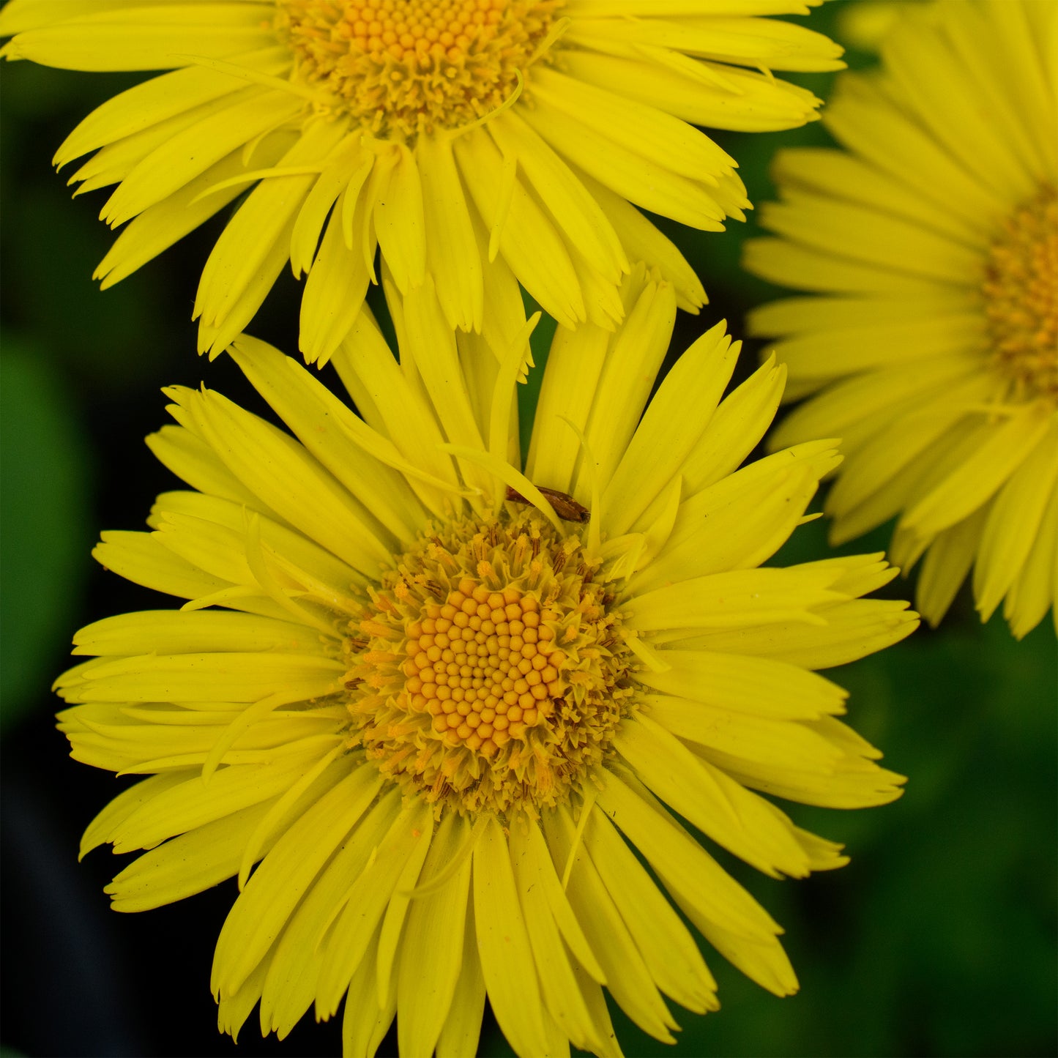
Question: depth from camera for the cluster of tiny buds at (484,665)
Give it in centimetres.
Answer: 9.2

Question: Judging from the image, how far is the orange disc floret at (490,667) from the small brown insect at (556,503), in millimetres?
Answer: 10

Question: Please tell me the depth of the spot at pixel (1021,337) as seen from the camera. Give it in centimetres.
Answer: 10.5

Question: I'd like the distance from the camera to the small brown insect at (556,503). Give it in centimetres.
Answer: 9.2

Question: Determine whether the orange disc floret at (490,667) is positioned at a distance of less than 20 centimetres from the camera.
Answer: Yes.

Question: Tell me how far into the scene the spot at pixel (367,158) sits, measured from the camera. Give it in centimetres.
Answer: 9.2

